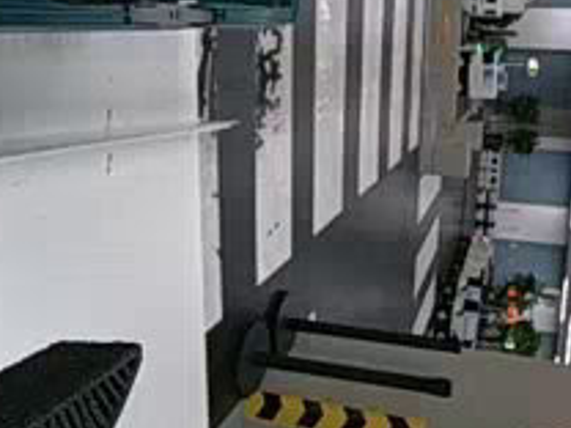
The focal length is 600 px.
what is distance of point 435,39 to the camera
approximately 6.59 m

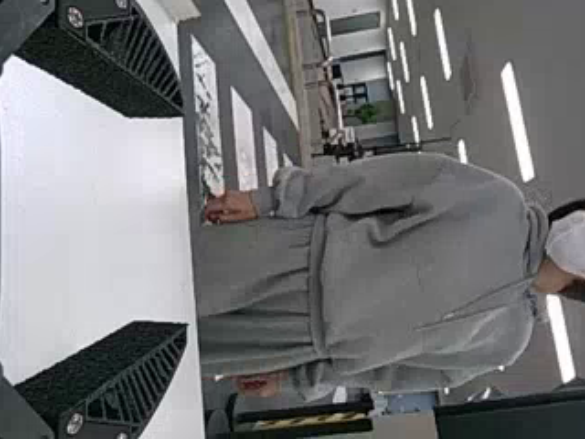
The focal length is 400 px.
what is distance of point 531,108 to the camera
approximately 3.61 m

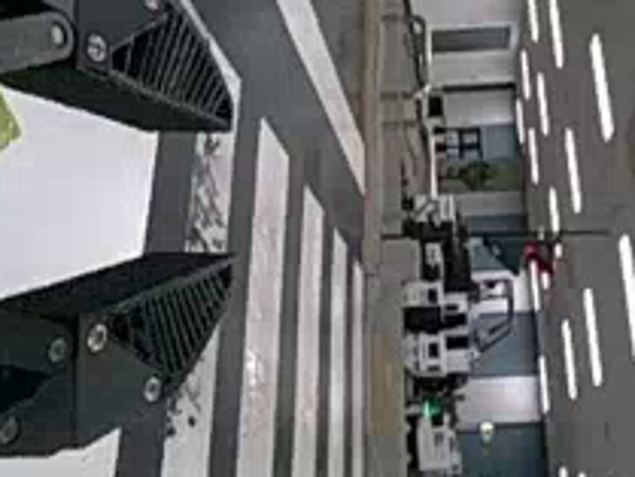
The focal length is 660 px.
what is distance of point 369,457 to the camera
approximately 6.53 m

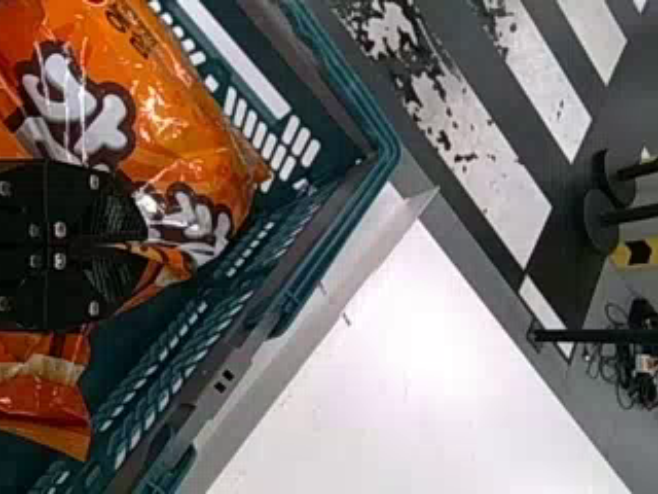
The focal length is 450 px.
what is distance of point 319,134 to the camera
approximately 0.25 m

